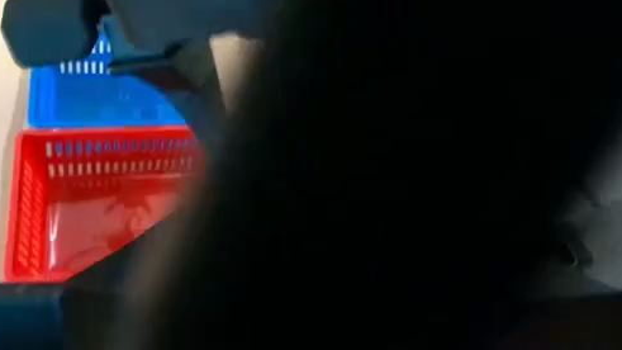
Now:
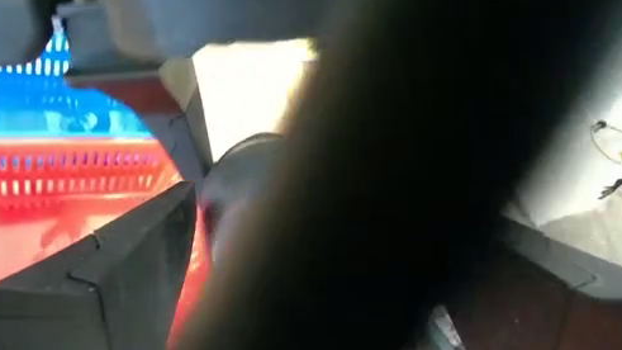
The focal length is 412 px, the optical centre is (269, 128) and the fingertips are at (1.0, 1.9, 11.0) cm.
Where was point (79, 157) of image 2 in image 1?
[129, 142]
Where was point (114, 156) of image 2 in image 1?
[159, 141]
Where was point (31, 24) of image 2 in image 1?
[83, 30]
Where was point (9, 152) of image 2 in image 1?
[74, 139]
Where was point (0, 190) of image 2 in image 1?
[68, 171]
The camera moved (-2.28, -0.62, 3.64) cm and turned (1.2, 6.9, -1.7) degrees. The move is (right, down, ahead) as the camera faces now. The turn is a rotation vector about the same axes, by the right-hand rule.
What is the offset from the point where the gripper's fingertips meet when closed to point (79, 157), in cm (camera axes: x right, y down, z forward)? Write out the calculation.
Same point in image 1: (129, 142)
Lens distortion: small
Without the rotation = (129, 142) rotated by (-1.2, -6.9, 1.7) degrees = (70, 146)
Parallax in y = 146 - 157 = -11 px
Pixels from centre = 146 - 128 = 18 px
Depth = (focal length * move down - pixels from centre * move ahead) / parallax = (412 * (-0.62) - 18 * 3.64) / (-11) = (-255.44 - 65.52) / (-11) = -320.96 / (-11) = 29.2 cm
Right of the camera = (x - centre x) * depth / focal length = (79 - 269) * 29.2 / 412 = -13.5 cm
Down from the camera = (y - centre y) * depth / focal length = (157 - 128) * 29.2 / 412 = 2.1 cm
Offset = (right, down, depth) - fingertips = (-13.5, 2.1, 29.2) - (1.0, 1.9, 11.0) = (-14.5, 0.2, 18.2) cm
Would the fingertips close on that exact spot? no
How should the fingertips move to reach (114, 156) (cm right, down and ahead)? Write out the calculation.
Same point in image 1: (159, 141)
Lens distortion: small
Without the rotation = (159, 141) rotated by (-1.2, -6.9, 1.7) degrees = (103, 146)
Parallax in x = 103 - 114 = -11 px
Pixels from centre = 103 - 269 = -166 px
Depth = (focal length * move right - pixels from centre * move ahead) / parallax = (412 * (-2.28) - (-166) * 3.64) / (-11) = (-939.36 - (-604.24)) / (-11) = -335.12 / (-11) = 30.5 cm
Right of the camera = (x - centre x) * depth / focal length = (114 - 269) * 30.5 / 412 = -11.5 cm
Down from the camera = (y - centre y) * depth / focal length = (156 - 128) * 30.5 / 412 = 2.1 cm
Offset = (right, down, depth) - fingertips = (-11.5, 2.1, 30.5) - (1.0, 1.9, 11.0) = (-12.5, 0.2, 19.5) cm
Would the fingertips close on that exact spot? no
